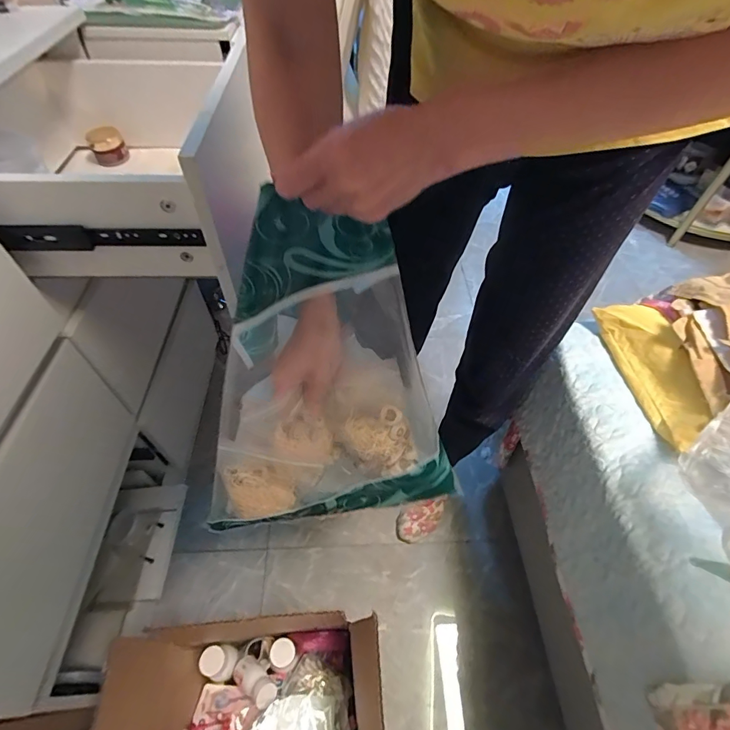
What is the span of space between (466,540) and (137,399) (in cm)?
73.8

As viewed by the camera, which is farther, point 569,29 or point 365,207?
point 365,207

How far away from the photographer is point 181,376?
94.4 centimetres

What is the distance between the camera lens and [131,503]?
0.823m

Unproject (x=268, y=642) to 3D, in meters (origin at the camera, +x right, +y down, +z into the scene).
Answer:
(-0.164, 0.474, 0.690)

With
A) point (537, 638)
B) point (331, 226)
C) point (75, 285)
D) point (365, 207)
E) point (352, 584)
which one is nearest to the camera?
point (365, 207)

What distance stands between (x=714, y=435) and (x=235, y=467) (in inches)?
19.63

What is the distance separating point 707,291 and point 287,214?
56.2 centimetres

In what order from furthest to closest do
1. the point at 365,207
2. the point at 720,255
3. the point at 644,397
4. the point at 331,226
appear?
the point at 720,255 > the point at 644,397 > the point at 331,226 > the point at 365,207

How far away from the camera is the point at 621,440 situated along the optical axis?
505 mm

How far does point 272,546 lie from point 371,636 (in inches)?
18.31

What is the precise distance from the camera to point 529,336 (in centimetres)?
51.0

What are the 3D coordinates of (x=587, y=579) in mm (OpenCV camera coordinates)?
(286, 276, 520)

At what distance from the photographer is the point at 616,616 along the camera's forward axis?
46.4 cm

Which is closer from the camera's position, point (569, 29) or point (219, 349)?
point (569, 29)

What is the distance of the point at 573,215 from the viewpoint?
0.422 meters

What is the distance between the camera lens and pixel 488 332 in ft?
1.856

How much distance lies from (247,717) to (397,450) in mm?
493

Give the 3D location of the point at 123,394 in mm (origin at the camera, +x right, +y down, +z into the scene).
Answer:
(-419, 51, 702)

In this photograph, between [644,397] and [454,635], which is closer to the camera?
[644,397]

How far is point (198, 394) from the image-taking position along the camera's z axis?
1.066m

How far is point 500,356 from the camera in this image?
0.551m

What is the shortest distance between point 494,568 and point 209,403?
807 millimetres
